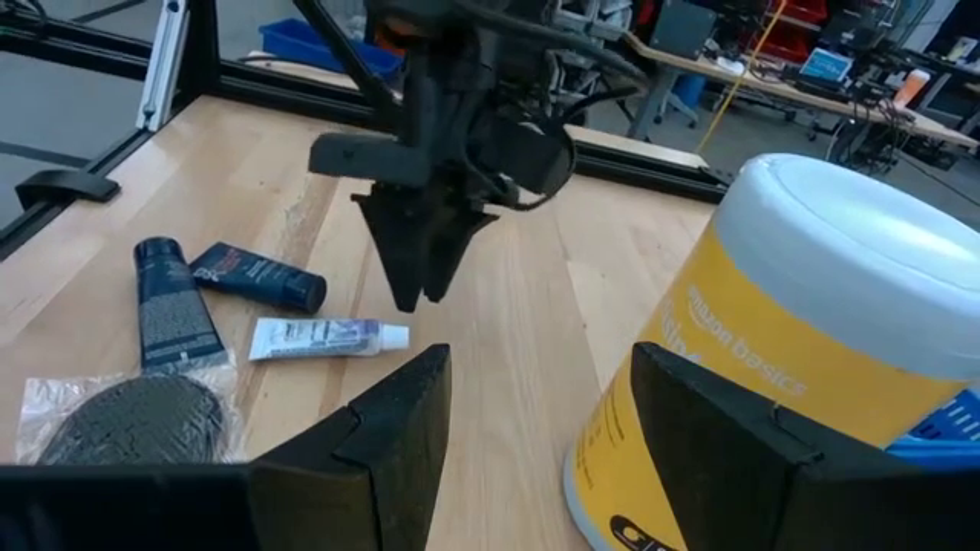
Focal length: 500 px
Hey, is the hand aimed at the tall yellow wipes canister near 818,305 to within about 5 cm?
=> No
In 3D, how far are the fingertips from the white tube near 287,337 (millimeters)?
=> Approximately 261 mm.
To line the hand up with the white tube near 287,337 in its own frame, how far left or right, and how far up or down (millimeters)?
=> Move 146 mm left and 95 mm down.
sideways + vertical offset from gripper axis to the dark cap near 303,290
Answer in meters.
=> Move 0.143 m left and 0.074 m down.
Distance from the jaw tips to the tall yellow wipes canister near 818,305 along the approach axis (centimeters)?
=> Something like 5.2 cm.
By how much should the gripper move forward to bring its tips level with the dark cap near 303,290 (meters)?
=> Roughly 0.224 m.
